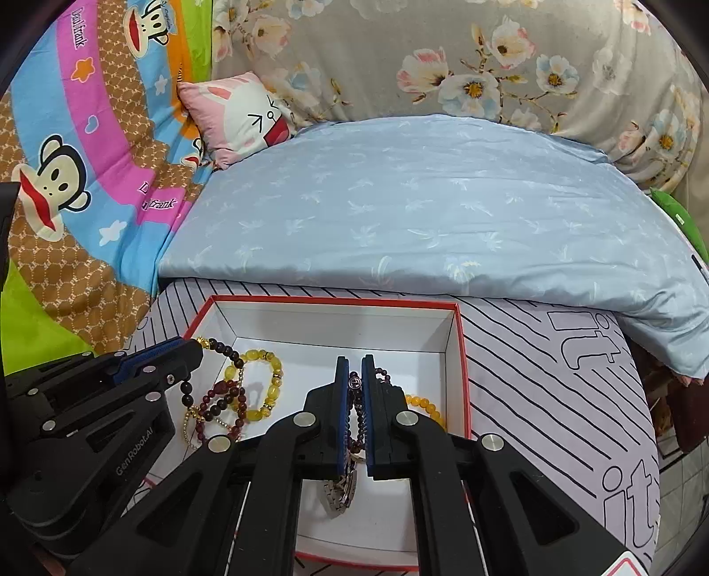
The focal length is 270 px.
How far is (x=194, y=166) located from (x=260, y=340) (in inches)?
22.16

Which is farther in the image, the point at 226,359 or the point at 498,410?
the point at 226,359

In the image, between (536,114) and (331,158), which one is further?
(536,114)

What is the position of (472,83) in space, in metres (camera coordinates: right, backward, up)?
(0.390, -0.650, 0.718)

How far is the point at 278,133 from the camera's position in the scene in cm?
81.9

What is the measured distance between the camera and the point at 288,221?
1.270ft

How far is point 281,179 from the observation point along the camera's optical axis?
20.79 inches

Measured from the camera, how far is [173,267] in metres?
0.361

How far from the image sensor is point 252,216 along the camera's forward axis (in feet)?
1.368

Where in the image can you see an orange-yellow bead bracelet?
(428, 406)

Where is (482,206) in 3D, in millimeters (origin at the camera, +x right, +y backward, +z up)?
(194, -372, 140)

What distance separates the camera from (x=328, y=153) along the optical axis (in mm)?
632

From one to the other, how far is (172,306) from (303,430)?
1.226ft

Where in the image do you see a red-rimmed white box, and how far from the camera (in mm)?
(457, 337), 191 mm

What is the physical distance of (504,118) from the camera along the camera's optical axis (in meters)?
0.715

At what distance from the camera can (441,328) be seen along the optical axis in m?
0.224

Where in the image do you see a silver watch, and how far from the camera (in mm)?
(344,494), 156 mm

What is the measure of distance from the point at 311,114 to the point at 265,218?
733 millimetres

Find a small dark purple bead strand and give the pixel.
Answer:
(360, 414)

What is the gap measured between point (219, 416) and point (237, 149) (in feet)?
2.576

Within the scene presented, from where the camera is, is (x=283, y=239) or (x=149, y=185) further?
(x=149, y=185)
